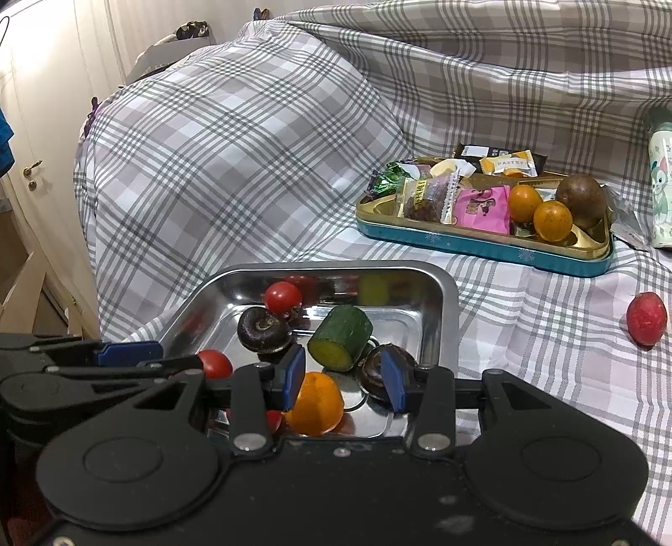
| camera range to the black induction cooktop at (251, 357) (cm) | No black induction cooktop visible |
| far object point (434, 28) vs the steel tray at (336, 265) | point (434, 28) |
